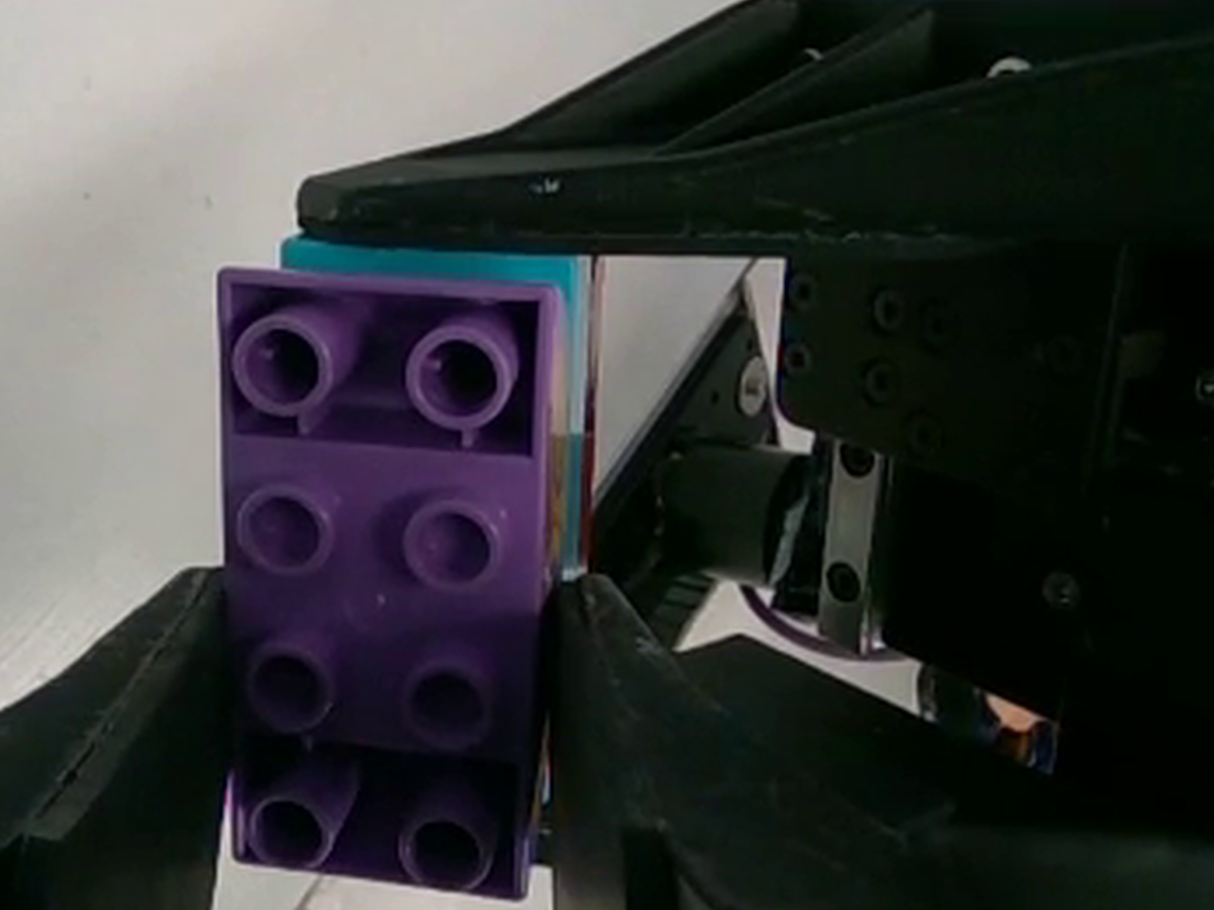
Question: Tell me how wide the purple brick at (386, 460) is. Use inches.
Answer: 1.3

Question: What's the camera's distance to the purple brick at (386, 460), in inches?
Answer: 5.2

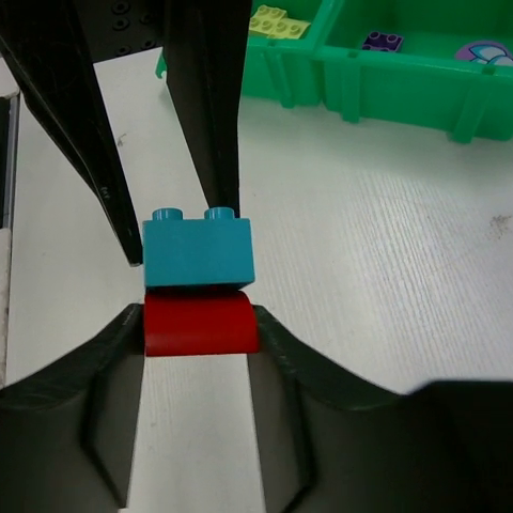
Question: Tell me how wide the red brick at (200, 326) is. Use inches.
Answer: 0.7

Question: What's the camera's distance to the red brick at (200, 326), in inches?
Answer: 4.6

